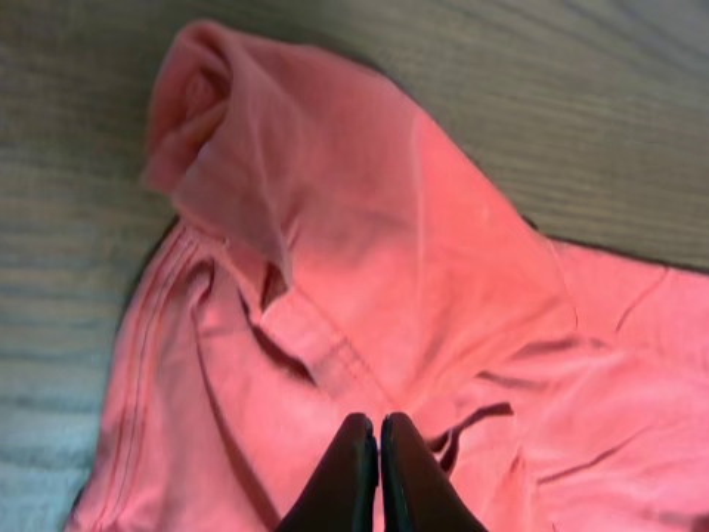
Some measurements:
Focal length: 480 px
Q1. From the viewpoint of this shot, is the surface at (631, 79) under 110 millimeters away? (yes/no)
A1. No.

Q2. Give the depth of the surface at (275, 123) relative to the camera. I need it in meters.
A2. From the lens, the surface at (275, 123) is about 0.162 meters away.

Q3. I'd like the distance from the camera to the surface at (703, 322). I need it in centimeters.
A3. The camera sees the surface at (703, 322) at a depth of 27.2 centimeters.

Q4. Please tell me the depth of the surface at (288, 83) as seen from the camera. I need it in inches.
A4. From the viewpoint of this photo, the surface at (288, 83) is 6.7 inches away.

